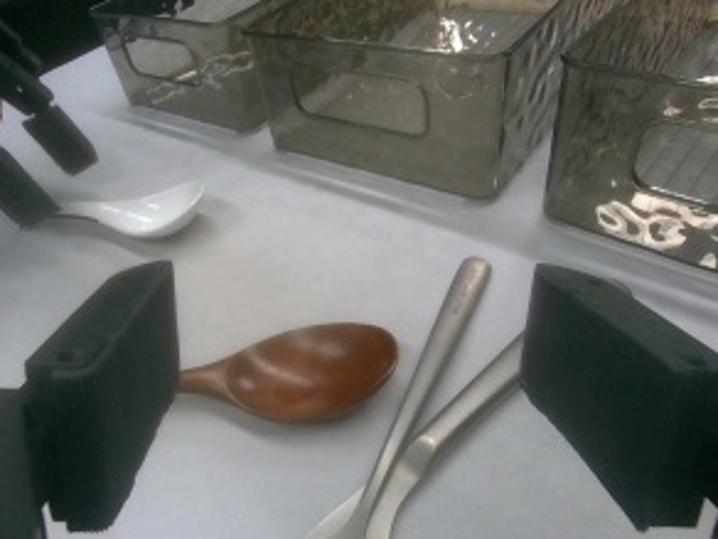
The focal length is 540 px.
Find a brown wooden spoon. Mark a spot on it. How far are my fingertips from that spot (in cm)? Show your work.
Where the fingertips would meet: pixel (344, 290), depth ≈ 11.2 cm
Brown wooden spoon: pixel (303, 375), depth ≈ 19.2 cm
Ahead = object depth - fingertip depth = 19.2 - 11.2 = 8.0 cm
Right of the fingertips ≈ -0.8 cm
Down from the fingertips ≈ 3.5 cm
Straight-line distance = √(ahead² + right² + down²) = √(8.0² + (-0.8)² + 3.5²) = 8.8 cm
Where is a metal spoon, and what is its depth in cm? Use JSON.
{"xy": [151, 215], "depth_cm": 29.9}
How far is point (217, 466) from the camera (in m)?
0.189
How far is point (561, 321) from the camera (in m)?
0.085
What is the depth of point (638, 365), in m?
0.069
